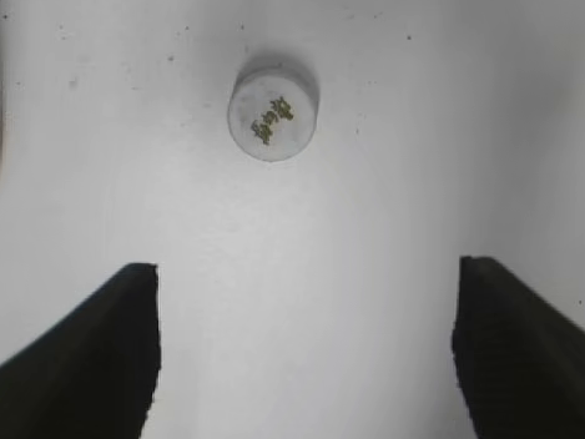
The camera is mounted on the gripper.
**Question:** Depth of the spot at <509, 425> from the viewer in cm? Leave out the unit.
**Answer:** 9.6

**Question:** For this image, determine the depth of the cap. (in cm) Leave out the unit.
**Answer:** 19.2

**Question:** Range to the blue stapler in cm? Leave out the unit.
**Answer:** Blue stapler not visible

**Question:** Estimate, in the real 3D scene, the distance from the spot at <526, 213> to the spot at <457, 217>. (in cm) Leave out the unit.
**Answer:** 2.5

